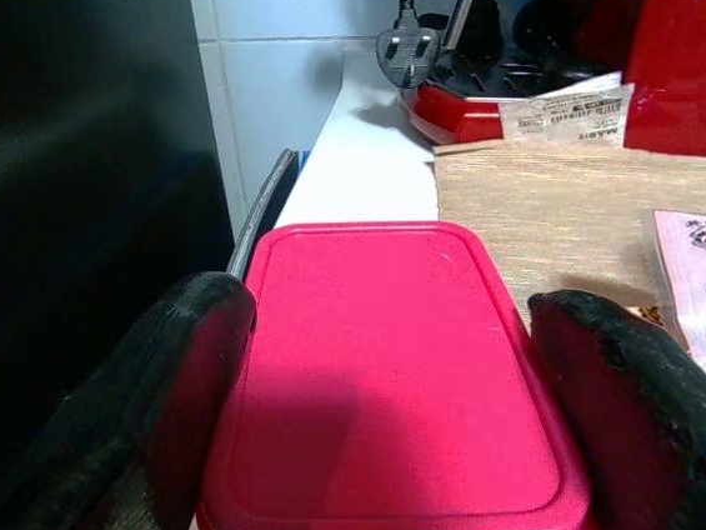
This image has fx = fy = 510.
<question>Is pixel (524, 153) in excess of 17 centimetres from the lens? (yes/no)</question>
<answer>yes</answer>
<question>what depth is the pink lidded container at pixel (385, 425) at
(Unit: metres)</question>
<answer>0.086 metres</answer>
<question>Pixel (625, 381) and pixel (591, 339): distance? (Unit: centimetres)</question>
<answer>0.9 centimetres</answer>
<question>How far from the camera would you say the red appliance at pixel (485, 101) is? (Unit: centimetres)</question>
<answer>31.7 centimetres</answer>
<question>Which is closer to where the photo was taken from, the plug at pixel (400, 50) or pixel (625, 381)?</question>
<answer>pixel (625, 381)</answer>
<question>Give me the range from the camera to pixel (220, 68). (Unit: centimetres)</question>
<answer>52.2 centimetres</answer>
